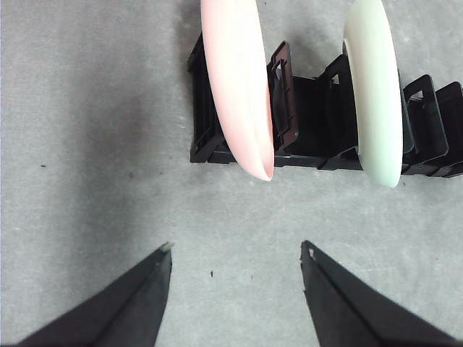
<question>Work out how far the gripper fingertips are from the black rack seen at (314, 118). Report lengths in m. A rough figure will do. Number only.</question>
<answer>0.33</answer>
